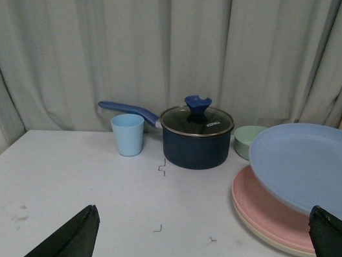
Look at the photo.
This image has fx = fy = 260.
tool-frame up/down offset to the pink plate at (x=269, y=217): Down: 23.7 centimetres
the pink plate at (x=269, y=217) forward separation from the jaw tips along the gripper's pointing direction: 23.9 centimetres
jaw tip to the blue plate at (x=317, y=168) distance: 41.1 centimetres
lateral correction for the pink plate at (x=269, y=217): Right
